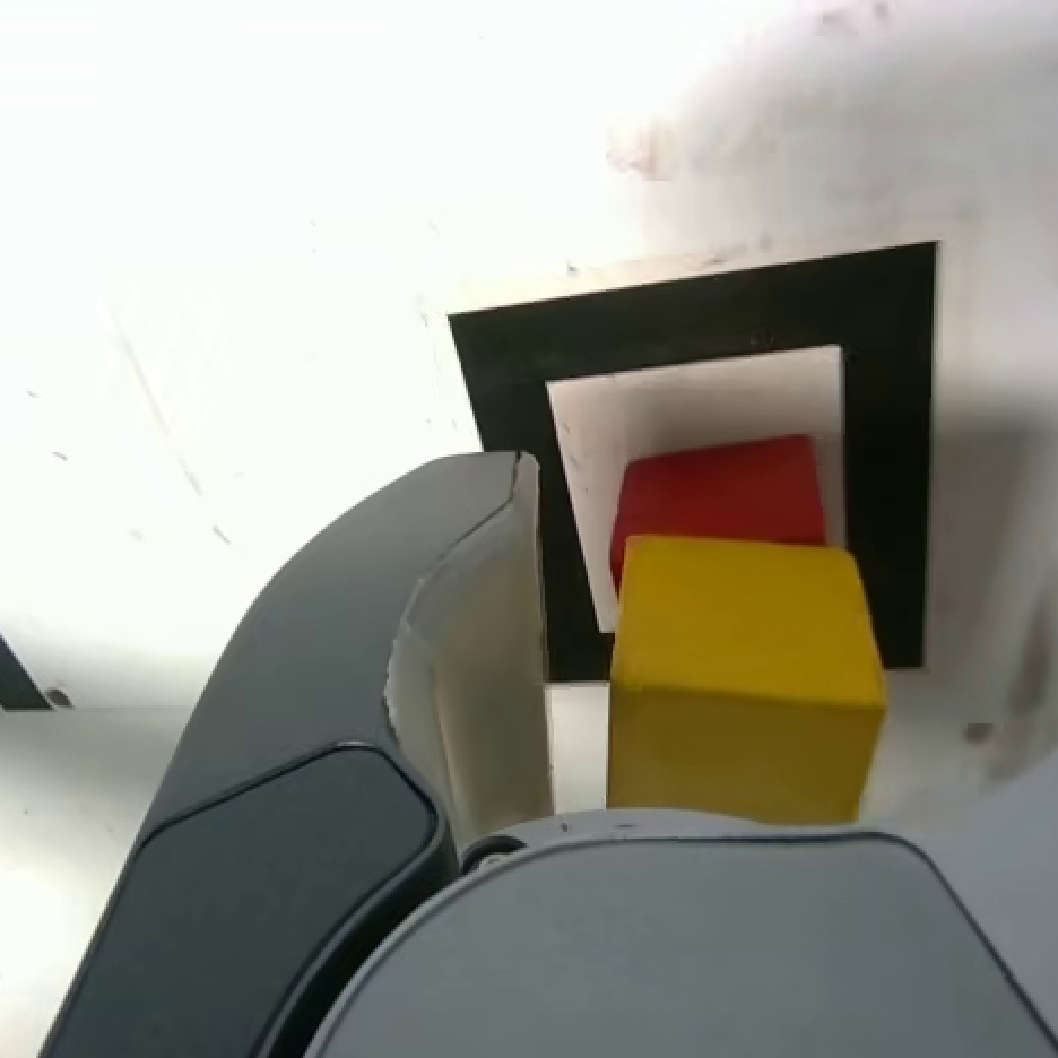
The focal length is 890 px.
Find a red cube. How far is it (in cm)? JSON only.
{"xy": [756, 487], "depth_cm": 17.7}
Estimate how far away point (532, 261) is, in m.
0.178
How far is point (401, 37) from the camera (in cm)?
15.9
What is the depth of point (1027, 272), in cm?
16.3
